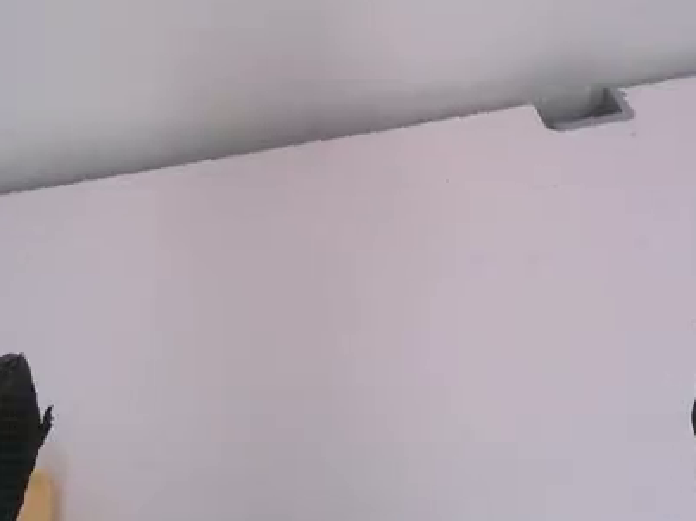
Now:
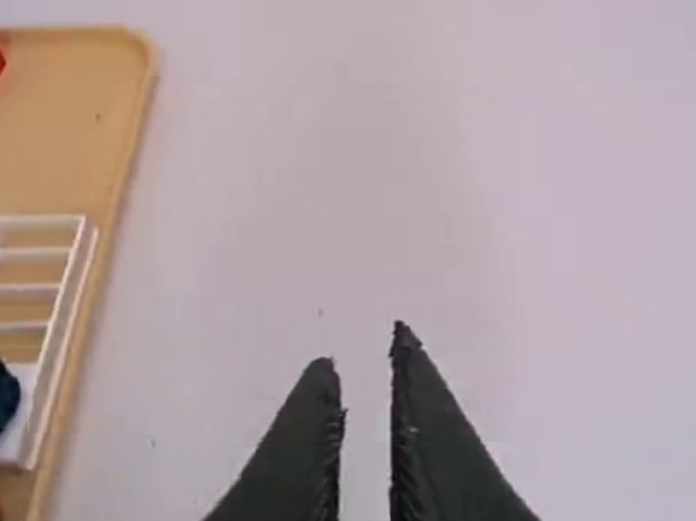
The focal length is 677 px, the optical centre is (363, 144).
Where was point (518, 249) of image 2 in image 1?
out of view
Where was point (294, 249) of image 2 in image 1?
out of view
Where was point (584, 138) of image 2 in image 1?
[546, 517]
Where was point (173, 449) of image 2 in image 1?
out of view
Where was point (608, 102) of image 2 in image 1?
[563, 451]
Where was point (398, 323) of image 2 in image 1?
out of view
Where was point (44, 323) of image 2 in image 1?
out of view
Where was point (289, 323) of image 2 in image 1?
out of view
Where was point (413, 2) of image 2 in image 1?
[337, 327]
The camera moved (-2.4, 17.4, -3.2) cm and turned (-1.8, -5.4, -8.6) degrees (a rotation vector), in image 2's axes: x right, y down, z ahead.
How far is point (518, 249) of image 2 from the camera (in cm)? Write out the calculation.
Same point in image 1: out of view, so can't triangulate
Depth by eye ≈ 28.8 cm
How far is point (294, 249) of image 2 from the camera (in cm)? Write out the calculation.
Same point in image 1: out of view, so can't triangulate
Depth by eye ≈ 28.7 cm
